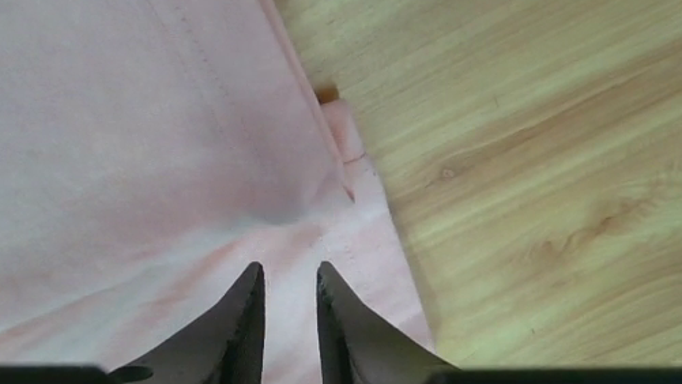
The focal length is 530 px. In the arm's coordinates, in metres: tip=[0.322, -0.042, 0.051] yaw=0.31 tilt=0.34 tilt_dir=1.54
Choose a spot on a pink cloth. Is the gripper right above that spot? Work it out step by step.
Pink cloth: at (100, 134)
Where the gripper would land: (280, 218)
Error right in the image ≈ -0.052 m
Error up in the image ≈ 0.034 m
Image right, in the arm's axes = (cos(yaw), sin(yaw)) = (cos(0.31), sin(0.31)) = (0.952, 0.305)
Image up, in the arm's axes = (-sin(yaw), cos(yaw)) = (-0.305, 0.952)
Move = error right * image right + error up * image up = -0.052 * (0.952, 0.305) + 0.034 * (-0.305, 0.952) = (-0.060, 0.017) m
New position = tip + move = (0.322, -0.042) + (-0.060, 0.017) = (0.262, -0.025) m
Distance to move = sqrt((-0.060)^2 + 0.017^2) = 0.062 m
Lined up (within 0.02 m)? 0.062 >= 0.02, so no
